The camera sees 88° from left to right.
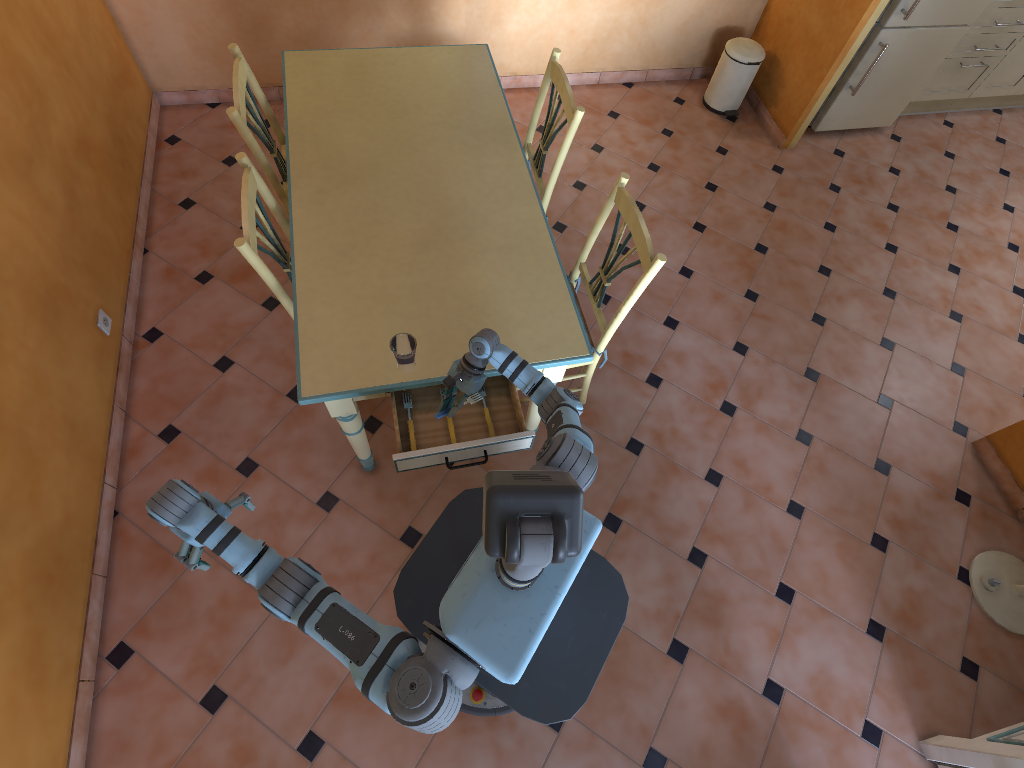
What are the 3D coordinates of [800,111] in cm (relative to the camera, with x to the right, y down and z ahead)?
(174.0, -164.3, 322.1)

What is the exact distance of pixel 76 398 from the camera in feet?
6.272

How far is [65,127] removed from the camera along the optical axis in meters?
2.106

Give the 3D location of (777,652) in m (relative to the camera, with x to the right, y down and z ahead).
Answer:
(0.996, 1.007, 2.004)

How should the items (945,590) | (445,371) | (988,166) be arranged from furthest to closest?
(988,166)
(945,590)
(445,371)

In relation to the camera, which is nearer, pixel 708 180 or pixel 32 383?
pixel 32 383

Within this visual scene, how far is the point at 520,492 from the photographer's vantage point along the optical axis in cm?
63.3

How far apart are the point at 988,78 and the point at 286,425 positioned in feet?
15.809

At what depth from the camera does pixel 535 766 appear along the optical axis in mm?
1767

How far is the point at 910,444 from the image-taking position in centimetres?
248.5

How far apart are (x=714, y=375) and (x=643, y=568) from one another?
3.292 ft

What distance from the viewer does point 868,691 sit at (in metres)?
1.970

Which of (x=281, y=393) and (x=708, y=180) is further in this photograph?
(x=708, y=180)

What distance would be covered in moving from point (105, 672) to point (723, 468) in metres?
2.420

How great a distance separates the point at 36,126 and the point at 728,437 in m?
2.974

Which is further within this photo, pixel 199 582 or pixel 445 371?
pixel 199 582

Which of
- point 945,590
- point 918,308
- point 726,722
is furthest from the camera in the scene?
point 918,308

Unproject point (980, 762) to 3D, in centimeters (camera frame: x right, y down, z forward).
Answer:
(147.7, 119.4, 168.5)

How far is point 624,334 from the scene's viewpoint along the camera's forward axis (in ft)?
8.620

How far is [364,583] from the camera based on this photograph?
6.503 feet

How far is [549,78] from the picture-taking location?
2.126 meters

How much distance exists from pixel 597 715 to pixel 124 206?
2.953 metres

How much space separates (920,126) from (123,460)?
508.6 cm
